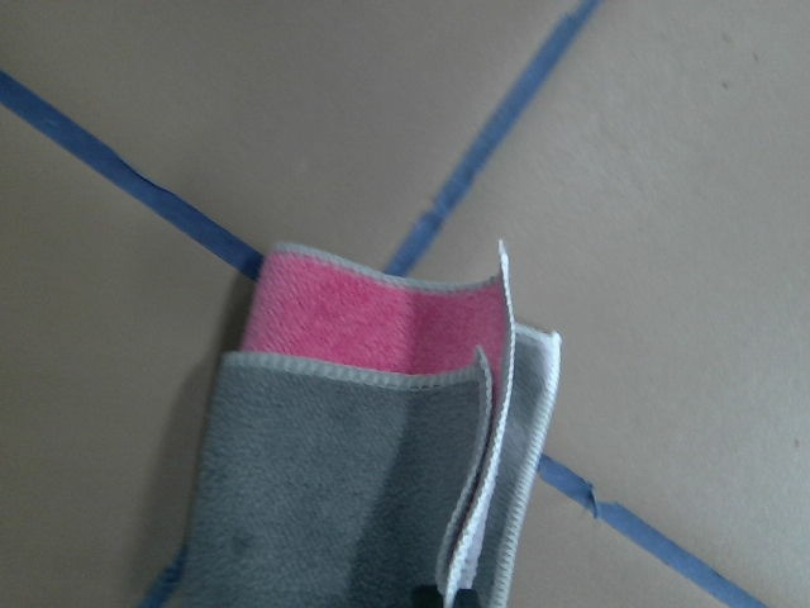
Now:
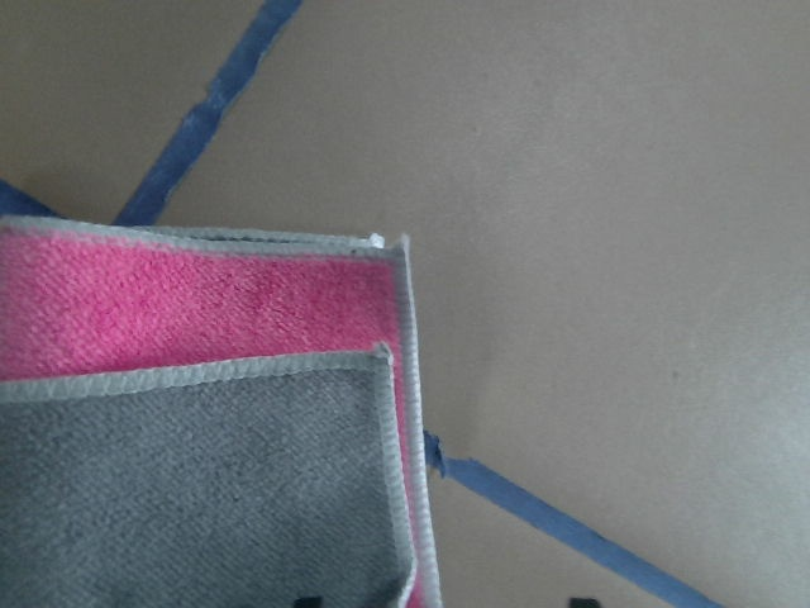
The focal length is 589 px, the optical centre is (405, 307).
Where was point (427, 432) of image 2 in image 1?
[581, 477]
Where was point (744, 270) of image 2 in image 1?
out of view
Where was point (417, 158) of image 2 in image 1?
[590, 254]
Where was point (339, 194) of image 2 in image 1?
[527, 283]
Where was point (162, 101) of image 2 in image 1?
[399, 210]
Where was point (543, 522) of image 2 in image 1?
[673, 560]
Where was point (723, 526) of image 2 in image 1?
out of view
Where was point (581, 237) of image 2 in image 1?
[722, 322]
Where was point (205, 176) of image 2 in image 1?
[427, 269]
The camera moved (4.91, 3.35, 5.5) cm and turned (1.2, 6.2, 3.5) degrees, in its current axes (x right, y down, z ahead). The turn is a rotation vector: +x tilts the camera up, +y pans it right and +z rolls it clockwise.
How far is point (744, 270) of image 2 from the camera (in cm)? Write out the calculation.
Same point in image 1: out of view, so can't triangulate
Depth ≈ 26.7 cm
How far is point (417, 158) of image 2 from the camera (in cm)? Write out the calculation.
Same point in image 1: (590, 254)
Lens distortion: small
With the camera's turn undone = (590, 254) rotated by (-1.2, -6.2, -3.5) degrees = (519, 259)
Shift in x = 519 − 417 = 102 px
Pixels from centre = 519 − 405 = 114 px
Depth = (focal length × move right − pixels from centre × move ahead) / shift = (589 × 4.91 − 114 × 5.5) / 102 = (2891.99 − 627) / 102 = 2264.99 / 102 = 22.2 cm
